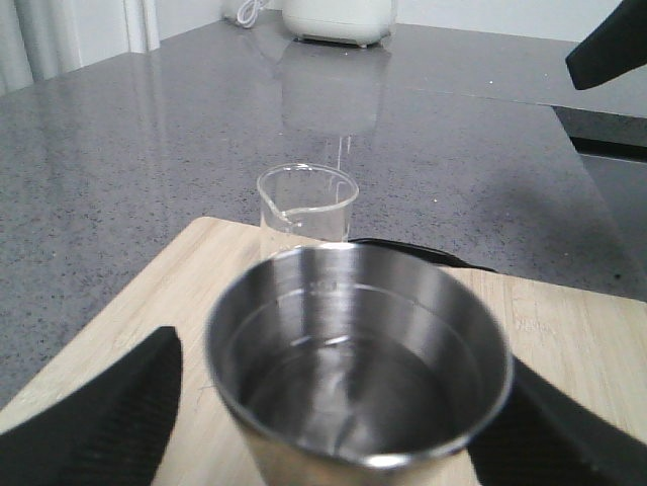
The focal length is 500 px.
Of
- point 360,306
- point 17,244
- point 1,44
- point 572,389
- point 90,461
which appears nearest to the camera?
point 90,461

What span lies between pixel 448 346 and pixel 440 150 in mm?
449

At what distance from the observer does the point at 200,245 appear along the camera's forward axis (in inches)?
11.74

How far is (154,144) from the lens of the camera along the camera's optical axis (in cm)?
47.2

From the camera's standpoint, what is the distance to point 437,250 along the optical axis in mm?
342

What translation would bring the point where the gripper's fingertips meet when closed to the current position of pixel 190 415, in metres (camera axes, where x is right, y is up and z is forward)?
(-0.052, -0.042, 0.080)

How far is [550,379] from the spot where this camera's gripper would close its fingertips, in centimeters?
15.6

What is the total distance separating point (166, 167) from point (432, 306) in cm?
37.9

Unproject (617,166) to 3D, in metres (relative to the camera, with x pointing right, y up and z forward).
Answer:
(0.407, 0.078, 0.699)

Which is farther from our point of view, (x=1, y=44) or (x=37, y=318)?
(x=1, y=44)

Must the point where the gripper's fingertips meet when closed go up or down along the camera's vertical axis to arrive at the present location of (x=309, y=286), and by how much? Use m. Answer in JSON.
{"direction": "up", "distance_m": 0.021}

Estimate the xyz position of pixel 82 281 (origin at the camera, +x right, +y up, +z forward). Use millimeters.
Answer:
(-139, -34, 289)

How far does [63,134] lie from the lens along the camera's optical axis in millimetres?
474

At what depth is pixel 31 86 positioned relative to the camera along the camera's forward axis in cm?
58.8

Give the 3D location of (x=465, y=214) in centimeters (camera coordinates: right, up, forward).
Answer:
(11.2, 0.7, 39.6)

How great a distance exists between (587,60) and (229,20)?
92.4cm

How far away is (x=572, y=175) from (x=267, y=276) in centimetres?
46.6

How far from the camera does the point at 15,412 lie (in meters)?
0.191

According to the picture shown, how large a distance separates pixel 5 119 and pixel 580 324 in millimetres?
525

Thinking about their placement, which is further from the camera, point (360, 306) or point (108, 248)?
point (108, 248)

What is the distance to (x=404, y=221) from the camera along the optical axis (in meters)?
0.379

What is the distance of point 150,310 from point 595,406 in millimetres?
208

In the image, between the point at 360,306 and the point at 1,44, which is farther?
the point at 1,44

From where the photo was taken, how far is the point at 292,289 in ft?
0.297

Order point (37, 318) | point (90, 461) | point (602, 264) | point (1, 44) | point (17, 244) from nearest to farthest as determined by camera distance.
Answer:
point (90, 461) < point (37, 318) < point (17, 244) < point (602, 264) < point (1, 44)

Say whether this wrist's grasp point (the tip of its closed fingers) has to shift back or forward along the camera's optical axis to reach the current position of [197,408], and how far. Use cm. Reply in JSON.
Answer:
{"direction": "forward", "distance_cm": 8.3}

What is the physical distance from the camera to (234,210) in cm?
37.5
